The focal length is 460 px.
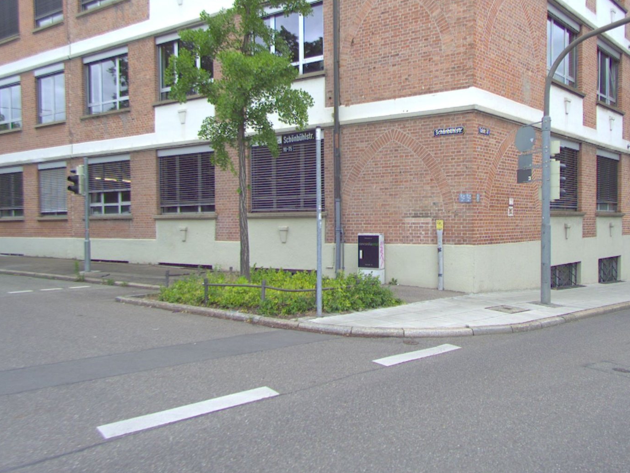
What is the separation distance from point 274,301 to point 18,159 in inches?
678

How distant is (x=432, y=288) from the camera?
10.7m

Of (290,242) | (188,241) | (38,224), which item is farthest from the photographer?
(38,224)

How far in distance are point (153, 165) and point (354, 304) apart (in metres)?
10.4

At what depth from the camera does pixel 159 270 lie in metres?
14.0

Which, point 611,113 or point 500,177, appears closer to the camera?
point 500,177

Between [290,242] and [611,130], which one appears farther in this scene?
[611,130]

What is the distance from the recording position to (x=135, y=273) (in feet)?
43.4

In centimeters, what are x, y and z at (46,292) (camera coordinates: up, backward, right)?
(-117, -1000, -579)

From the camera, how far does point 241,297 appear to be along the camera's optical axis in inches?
317

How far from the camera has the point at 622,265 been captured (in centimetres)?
1708

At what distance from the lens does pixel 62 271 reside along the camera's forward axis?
546 inches

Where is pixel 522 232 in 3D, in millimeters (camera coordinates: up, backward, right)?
(107, -11970, 5482)

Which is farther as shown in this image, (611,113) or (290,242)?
(611,113)

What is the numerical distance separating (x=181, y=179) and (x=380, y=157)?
349 inches

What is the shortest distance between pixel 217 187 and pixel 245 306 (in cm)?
699

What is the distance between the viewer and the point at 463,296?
9782 mm

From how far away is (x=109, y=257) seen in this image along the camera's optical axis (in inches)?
662

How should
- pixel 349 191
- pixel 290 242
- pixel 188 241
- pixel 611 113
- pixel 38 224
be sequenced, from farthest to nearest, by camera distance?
pixel 38 224 → pixel 611 113 → pixel 188 241 → pixel 290 242 → pixel 349 191

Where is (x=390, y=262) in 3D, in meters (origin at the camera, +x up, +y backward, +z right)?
(-0.64, -11.50, 1.90)

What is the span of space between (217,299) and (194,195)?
7.36 m

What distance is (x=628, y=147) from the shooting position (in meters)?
16.9

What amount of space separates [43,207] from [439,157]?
16.3 meters
